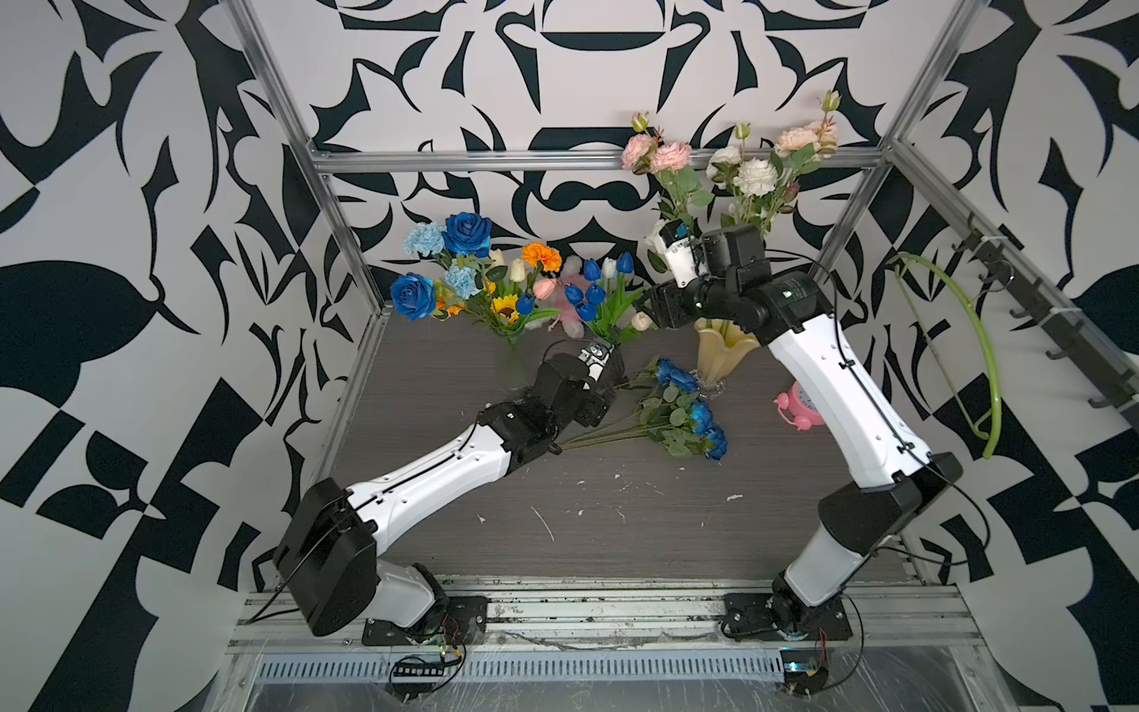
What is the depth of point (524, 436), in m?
0.574
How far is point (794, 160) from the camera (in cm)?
81.0
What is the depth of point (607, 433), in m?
0.970
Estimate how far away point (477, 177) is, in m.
0.995
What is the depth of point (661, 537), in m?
0.850
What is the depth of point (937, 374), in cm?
78.8
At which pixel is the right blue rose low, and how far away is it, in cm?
(717, 448), 91.1 cm
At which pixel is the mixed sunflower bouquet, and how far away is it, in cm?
(454, 265), 66.8 cm
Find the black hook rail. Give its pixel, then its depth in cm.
(1049, 307), 60.4 cm
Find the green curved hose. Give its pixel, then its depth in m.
(993, 447), 0.684 m
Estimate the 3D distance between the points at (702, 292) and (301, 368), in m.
0.823
